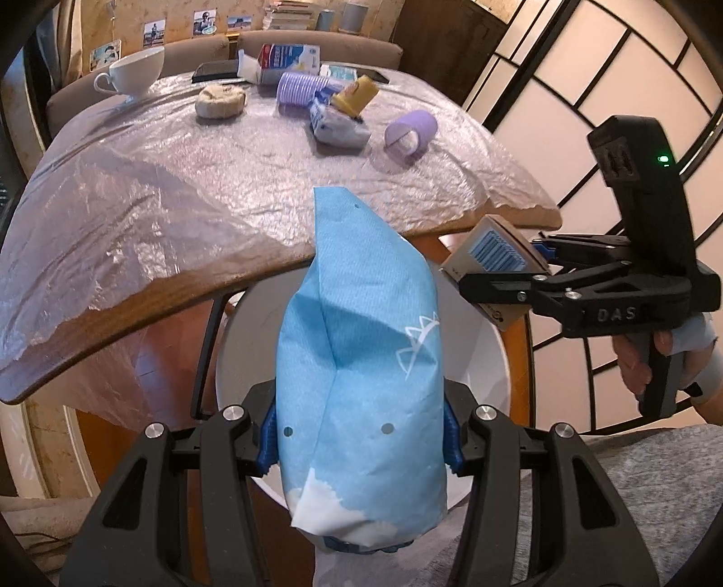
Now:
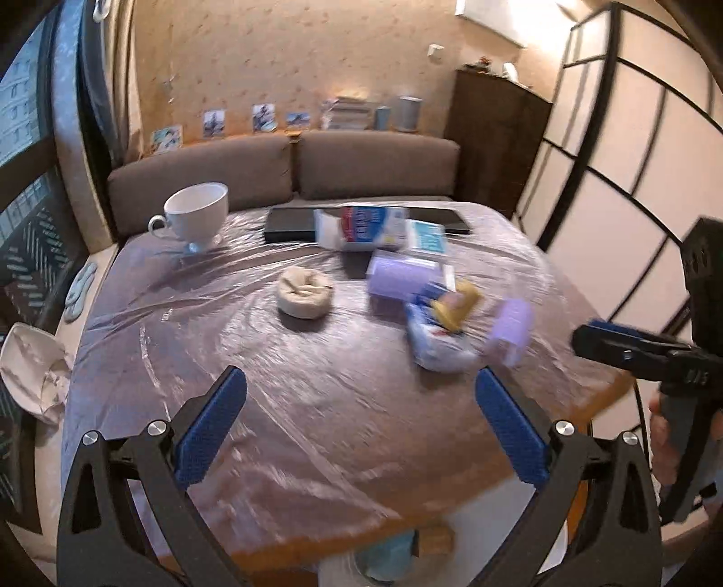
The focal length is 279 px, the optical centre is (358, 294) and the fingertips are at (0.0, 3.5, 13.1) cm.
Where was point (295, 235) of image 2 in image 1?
[220, 76]
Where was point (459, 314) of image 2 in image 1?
[355, 99]
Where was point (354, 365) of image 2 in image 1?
[256, 141]
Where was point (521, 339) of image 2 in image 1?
[422, 131]
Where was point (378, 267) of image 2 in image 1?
[285, 79]
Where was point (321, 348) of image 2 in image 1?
[229, 133]
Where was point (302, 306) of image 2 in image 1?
[216, 105]
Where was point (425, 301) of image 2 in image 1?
[325, 96]
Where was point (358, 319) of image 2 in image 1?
[267, 118]
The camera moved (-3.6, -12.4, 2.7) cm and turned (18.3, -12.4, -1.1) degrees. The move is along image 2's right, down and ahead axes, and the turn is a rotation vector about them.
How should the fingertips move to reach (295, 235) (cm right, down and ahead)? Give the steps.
In image 1: (220, 76)
Lens distortion: too large to triangulate
Depth ≈ 34.1 cm
Right of the camera ≈ -8.0 cm
Down from the camera ≈ -7.5 cm
From the fingertips = (right, down, depth) − fingertips = (-8.0, -7.5, 34.1) − (0.0, 3.5, 13.1) = (-8.0, -11.0, 21.0) cm
Would the fingertips close on that exact spot? no
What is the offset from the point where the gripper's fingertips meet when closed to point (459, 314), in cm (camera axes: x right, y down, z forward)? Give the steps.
In image 1: (355, 99)
Lens distortion: too large to triangulate
Depth ≈ 23.0 cm
Right of the camera ≈ 8.7 cm
Down from the camera ≈ 1.7 cm
From the fingertips = (right, down, depth) − fingertips = (8.7, 1.7, 23.0) − (0.0, 3.5, 13.1) = (8.7, -1.8, 9.9) cm
Would the fingertips close on that exact spot? no
